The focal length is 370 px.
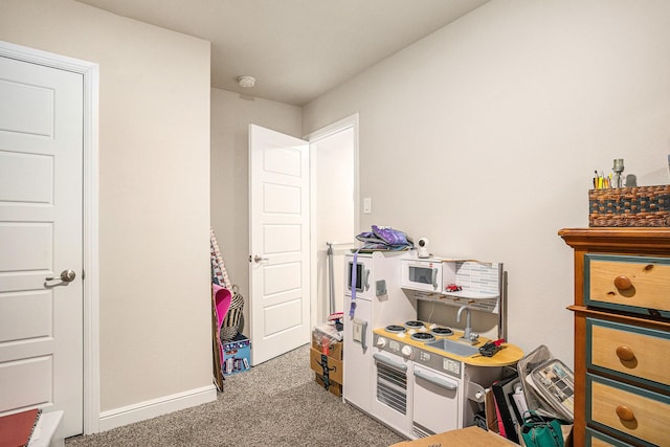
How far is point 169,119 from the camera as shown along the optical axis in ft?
8.41

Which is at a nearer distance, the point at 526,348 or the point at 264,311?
the point at 526,348

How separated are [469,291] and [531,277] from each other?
1.15 ft

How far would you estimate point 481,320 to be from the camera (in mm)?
2301

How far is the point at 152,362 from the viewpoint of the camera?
2.48 m

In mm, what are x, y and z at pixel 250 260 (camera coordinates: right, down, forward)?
(-777, 338, 3389)

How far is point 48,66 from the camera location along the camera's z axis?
2.18m

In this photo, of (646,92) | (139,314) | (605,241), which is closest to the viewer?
(605,241)

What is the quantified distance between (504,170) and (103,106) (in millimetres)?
2522

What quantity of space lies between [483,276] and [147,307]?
85.9 inches

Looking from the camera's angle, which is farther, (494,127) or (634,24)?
(494,127)

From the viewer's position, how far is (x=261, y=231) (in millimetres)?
3480

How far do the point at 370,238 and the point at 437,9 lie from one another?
5.09ft

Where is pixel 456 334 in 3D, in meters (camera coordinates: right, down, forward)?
(0.77, 0.70, 2.31)

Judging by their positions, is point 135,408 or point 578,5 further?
point 135,408

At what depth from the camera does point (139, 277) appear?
2449mm

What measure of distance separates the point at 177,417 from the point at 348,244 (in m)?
2.56

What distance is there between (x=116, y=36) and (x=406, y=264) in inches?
95.6

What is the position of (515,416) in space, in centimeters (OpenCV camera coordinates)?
(86, 92, 175)

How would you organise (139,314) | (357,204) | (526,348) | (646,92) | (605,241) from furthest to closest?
(357,204), (139,314), (526,348), (646,92), (605,241)

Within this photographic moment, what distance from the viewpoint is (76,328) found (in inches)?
89.0

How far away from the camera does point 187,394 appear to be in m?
2.60

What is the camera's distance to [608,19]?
175cm
